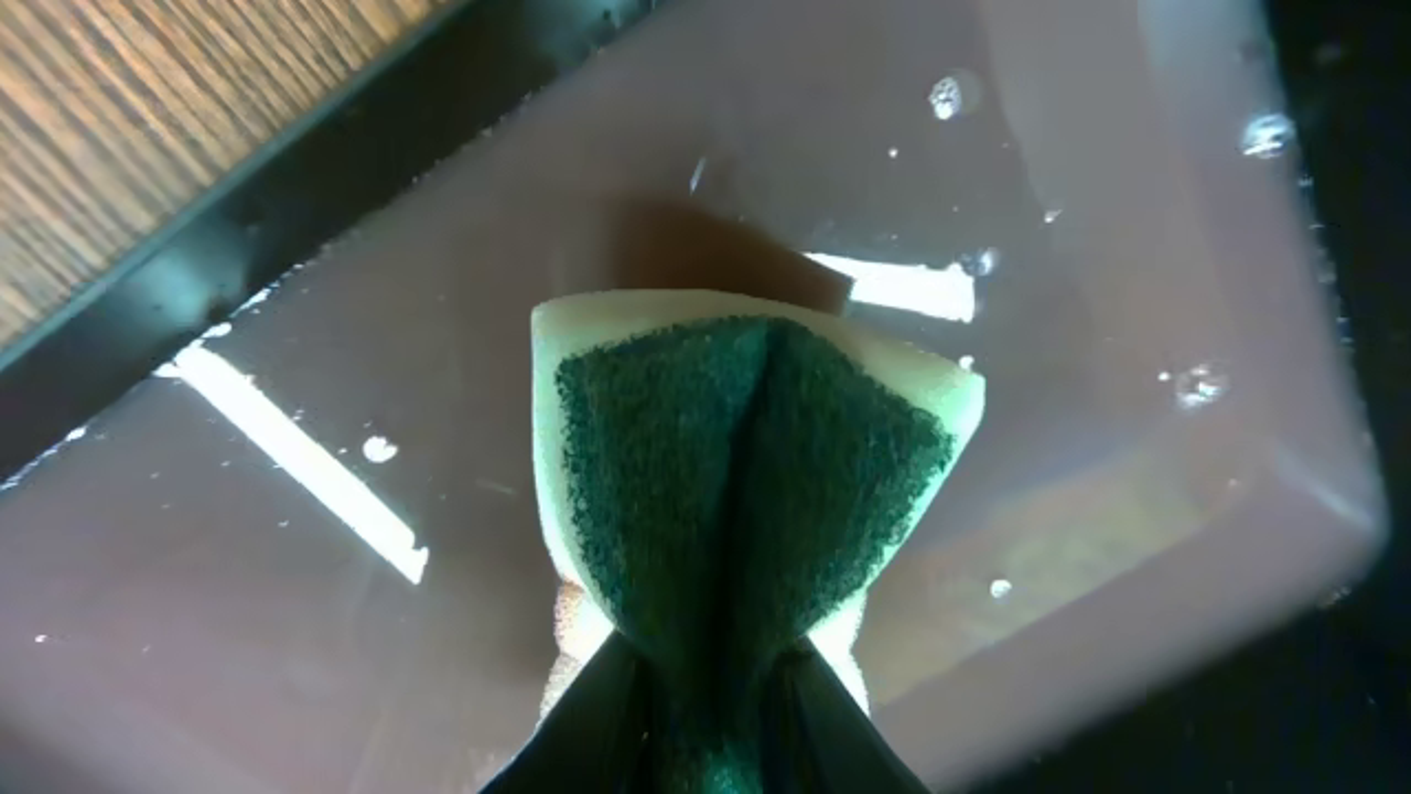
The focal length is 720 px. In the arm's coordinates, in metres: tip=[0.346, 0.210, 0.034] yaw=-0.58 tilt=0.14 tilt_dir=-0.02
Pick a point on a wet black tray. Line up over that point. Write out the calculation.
Wet black tray: at (1103, 287)
Going straight down, the gripper lands at: (699, 653)
Gap right in the picture ≈ 0.071 m
Gap up in the picture ≈ 0.041 m
Picture right, in the arm's axes = (cos(yaw), sin(yaw)) = (cos(-0.58), sin(-0.58)) = (0.836, -0.548)
Picture up, in the arm's axes = (-sin(yaw), cos(yaw)) = (0.548, 0.836)
Move = gap right * picture right + gap up * picture up = 0.071 * (0.836, -0.548) + 0.041 * (0.548, 0.836) = (0.082, -0.005) m
Target = tip + move = (0.346, 0.210) + (0.082, -0.005) = (0.428, 0.205) m
Distance to move = sqrt(0.082^2 + (-0.005)^2) = 0.082 m
Lined up before the move (within 0.02 m)? 0.082 >= 0.02, so no
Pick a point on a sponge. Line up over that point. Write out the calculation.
Sponge: at (739, 477)
Going straight down, the gripper lands at: (699, 653)
Gap right in the picture ≈ 0.004 m
Gap up in the picture ≈ 0.027 m
Picture right, in the arm's axes = (cos(yaw), sin(yaw)) = (cos(-0.58), sin(-0.58)) = (0.836, -0.548)
Picture up, in the arm's axes = (-sin(yaw), cos(yaw)) = (0.548, 0.836)
Move = gap right * picture right + gap up * picture up = 0.004 * (0.836, -0.548) + 0.027 * (0.548, 0.836) = (0.018, 0.020) m
Target = tip + move = (0.346, 0.210) + (0.018, 0.020) = (0.364, 0.230) m
Distance to move = sqrt(0.018^2 + 0.020^2) = 0.027 m
Lined up before the move (within 0.02 m)? 0.027 >= 0.02, so no
